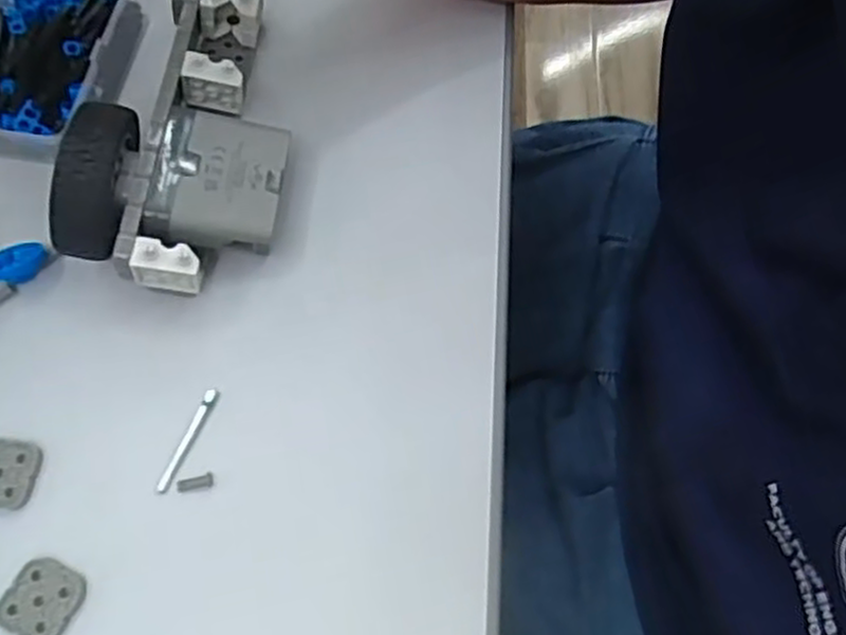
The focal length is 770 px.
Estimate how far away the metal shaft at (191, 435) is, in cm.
30.9
